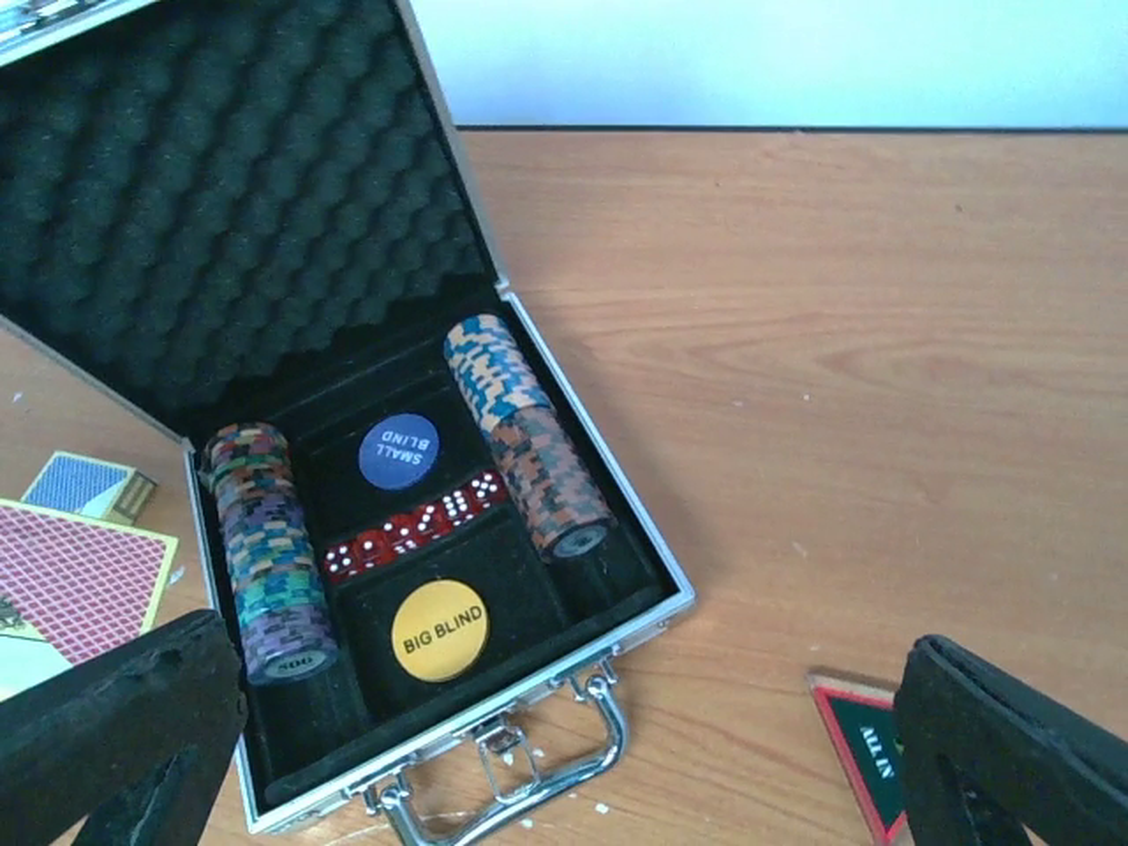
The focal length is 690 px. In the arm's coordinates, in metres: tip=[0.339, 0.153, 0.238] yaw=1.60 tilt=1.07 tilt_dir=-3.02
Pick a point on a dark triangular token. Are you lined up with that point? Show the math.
Dark triangular token: pixel (860, 749)
Where the gripper would land, going straight down: (668, 795)
Offset right in the picture ≈ 0.077 m
Offset up in the picture ≈ 0.014 m
Picture right, in the arm's axes = (cos(yaw), sin(yaw)) = (cos(1.60), sin(1.60)) = (-0.029, 1.000)
Picture up, in the arm's axes = (-sin(yaw), cos(yaw)) = (-1.000, -0.029)
Move = offset right * picture right + offset up * picture up = 0.077 * (-0.029, 1.000) + 0.014 * (-1.000, -0.029) = (-0.016, 0.077) m
New position = tip + move = (0.339, 0.153) + (-0.016, 0.077) = (0.323, 0.230) m
Distance to move = sqrt((-0.016)^2 + 0.077^2) = 0.079 m
Lined up (within 0.02 m)? 0.079 >= 0.02, so no
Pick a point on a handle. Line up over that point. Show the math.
Handle: pixel (571, 774)
Where the gripper would land, going straight down: (668, 795)
Offset right in the picture ≈ -0.038 m
Offset up in the picture ≈ 0.007 m
Picture right, in the arm's axes = (cos(yaw), sin(yaw)) = (cos(1.60), sin(1.60)) = (-0.029, 1.000)
Picture up, in the arm's axes = (-sin(yaw), cos(yaw)) = (-1.000, -0.029)
Move = offset right * picture right + offset up * picture up = -0.038 * (-0.029, 1.000) + 0.007 * (-1.000, -0.029) = (-0.006, -0.038) m
New position = tip + move = (0.339, 0.153) + (-0.006, -0.038) = (0.333, 0.115) m
Distance to move = sqrt((-0.006)^2 + (-0.038)^2) = 0.038 m
Lined up before moving (within 0.02 m)? 0.038 >= 0.02, so no
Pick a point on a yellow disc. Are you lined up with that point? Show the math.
Yellow disc: pixel (437, 628)
Where the gripper would land, going straight down: (668, 795)
Offset right in the picture ≈ -0.101 m
Offset up in the picture ≈ 0.070 m
Picture right, in the arm's axes = (cos(yaw), sin(yaw)) = (cos(1.60), sin(1.60)) = (-0.029, 1.000)
Picture up, in the arm's axes = (-sin(yaw), cos(yaw)) = (-1.000, -0.029)
Move = offset right * picture right + offset up * picture up = -0.101 * (-0.029, 1.000) + 0.070 * (-1.000, -0.029) = (-0.067, -0.103) m
New position = tip + move = (0.339, 0.153) + (-0.067, -0.103) = (0.272, 0.050) m
Distance to move = sqrt((-0.067)^2 + (-0.103)^2) = 0.123 m
Lined up (within 0.02 m)? 0.123 >= 0.02, so no
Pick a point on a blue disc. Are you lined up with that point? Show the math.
Blue disc: pixel (397, 448)
Where the gripper would land, going straight down: (668, 795)
Offset right in the picture ≈ -0.135 m
Offset up in the picture ≈ 0.172 m
Picture right, in the arm's axes = (cos(yaw), sin(yaw)) = (cos(1.60), sin(1.60)) = (-0.029, 1.000)
Picture up, in the arm's axes = (-sin(yaw), cos(yaw)) = (-1.000, -0.029)
Move = offset right * picture right + offset up * picture up = -0.135 * (-0.029, 1.000) + 0.172 * (-1.000, -0.029) = (-0.168, -0.140) m
New position = tip + move = (0.339, 0.153) + (-0.168, -0.140) = (0.171, 0.013) m
Distance to move = sqrt((-0.168)^2 + (-0.140)^2) = 0.219 m
Lined up (within 0.02 m)? 0.219 >= 0.02, so no
